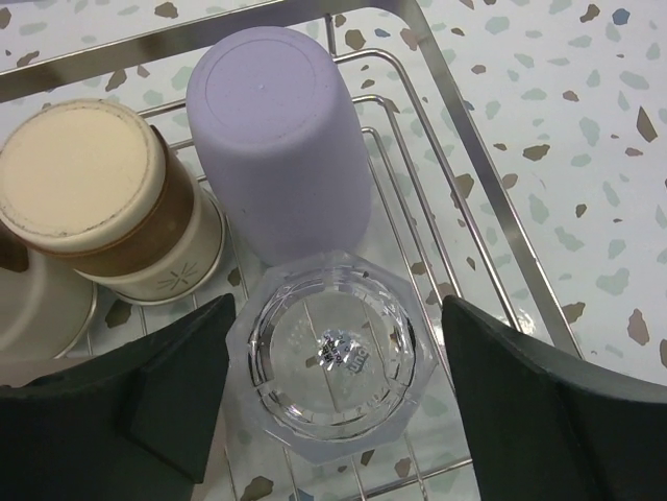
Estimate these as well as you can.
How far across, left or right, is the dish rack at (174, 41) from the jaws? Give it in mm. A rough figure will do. 71 to the left
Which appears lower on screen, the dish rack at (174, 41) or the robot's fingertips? the robot's fingertips
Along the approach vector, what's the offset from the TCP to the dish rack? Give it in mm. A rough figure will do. 100
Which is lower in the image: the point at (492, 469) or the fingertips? the point at (492, 469)
